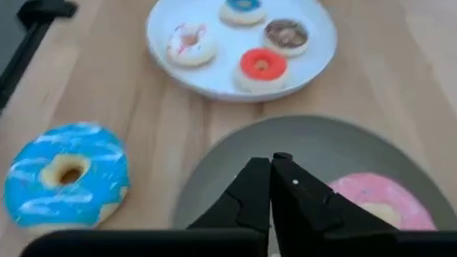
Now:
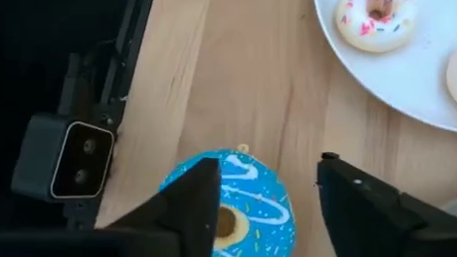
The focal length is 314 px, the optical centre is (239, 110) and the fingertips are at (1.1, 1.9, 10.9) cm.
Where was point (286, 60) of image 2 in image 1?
[134, 79]
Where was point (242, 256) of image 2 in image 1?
[82, 183]
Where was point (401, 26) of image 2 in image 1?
[201, 46]
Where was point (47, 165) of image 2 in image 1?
out of view
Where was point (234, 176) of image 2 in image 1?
[79, 134]
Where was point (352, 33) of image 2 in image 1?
[174, 54]
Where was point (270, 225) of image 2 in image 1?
[106, 161]
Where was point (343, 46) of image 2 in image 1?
[172, 64]
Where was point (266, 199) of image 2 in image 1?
[104, 145]
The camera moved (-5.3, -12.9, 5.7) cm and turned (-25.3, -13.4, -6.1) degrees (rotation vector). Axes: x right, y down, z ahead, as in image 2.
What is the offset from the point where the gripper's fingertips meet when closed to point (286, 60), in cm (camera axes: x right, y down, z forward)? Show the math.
In image 1: (134, 79)
Lens distortion: small
Without the rotation = (134, 79) rotated by (25.3, 13.4, 6.1) degrees = (214, -81)
Shift in y = -81 - 60 = -141 px
Pixels from centre = -81 - 110 = -191 px
Depth = (focal length * move down - pixels from centre * move ahead) / shift = (314 * (-12.9) - (-191) * 5.7) / (-141) = (-4050.6 - (-1088.7)) / (-141) = -2961.9 / (-141) = 21.0 cm
Right of the camera = (x - centre x) * depth / focal length = (286 - 239) * 21.0 / 314 = 3.1 cm
Down from the camera = (y - centre y) * depth / focal length = (60 - 110) * 21.0 / 314 = -3.3 cm
From the fingertips = (right, down, depth) - fingertips = (3.1, -3.3, 21.0) - (1.1, 1.9, 10.9) = (2.0, -5.2, 10.1) cm
Would closing now pinch that exact spot? no
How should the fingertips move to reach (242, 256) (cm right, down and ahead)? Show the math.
In image 1: (82, 183)
Lens distortion: small
Without the rotation = (82, 183) rotated by (25.3, 13.4, 6.1) degrees = (167, 29)
Shift in y = 29 - 256 = -227 px
Pixels from centre = 29 - 110 = -81 px
Depth = (focal length * move down - pixels from centre * move ahead) / shift = (314 * (-12.9) - (-81) * 5.7) / (-227) = (-4050.6 - (-461.7)) / (-227) = -3588.9 / (-227) = 15.8 cm
Right of the camera = (x - centre x) * depth / focal length = (242 - 239) * 15.8 / 314 = 0.2 cm
Down from the camera = (y - centre y) * depth / focal length = (256 - 110) * 15.8 / 314 = 7.3 cm
From the fingertips = (right, down, depth) - fingertips = (0.2, 7.3, 15.8) - (1.1, 1.9, 10.9) = (-0.9, 5.4, 4.9) cm
Would closing now pinch that exact spot? no
